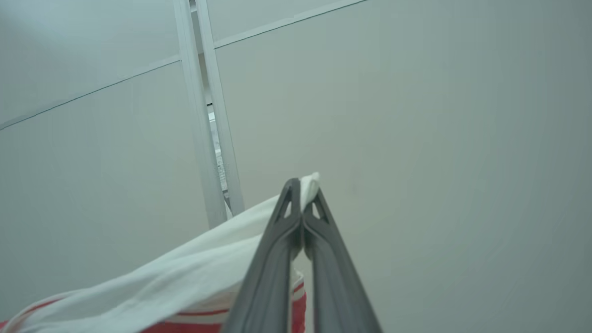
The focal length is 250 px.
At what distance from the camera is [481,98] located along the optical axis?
39.4cm

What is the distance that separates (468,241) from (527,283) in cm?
11.6

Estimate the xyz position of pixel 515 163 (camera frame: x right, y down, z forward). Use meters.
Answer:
(0.342, -0.004, 0.382)

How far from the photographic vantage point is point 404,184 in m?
0.405

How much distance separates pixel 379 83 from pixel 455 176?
0.192 metres

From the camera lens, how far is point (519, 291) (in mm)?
384

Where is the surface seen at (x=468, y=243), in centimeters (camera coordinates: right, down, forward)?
(27.3, 12.2, 39.2)

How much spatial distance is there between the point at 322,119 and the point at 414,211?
21.3 cm

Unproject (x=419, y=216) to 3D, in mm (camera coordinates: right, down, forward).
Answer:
(197, 81, 400)

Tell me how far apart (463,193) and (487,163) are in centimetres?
5.9

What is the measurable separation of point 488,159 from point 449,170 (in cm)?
6.2

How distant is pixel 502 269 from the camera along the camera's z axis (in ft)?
1.267

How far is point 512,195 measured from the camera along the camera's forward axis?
0.382m

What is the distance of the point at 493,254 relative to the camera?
38.7 cm

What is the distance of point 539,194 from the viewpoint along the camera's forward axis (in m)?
0.377

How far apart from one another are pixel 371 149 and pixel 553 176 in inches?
10.96

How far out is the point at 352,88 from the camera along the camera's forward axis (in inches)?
16.84

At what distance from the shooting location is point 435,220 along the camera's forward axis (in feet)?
1.297
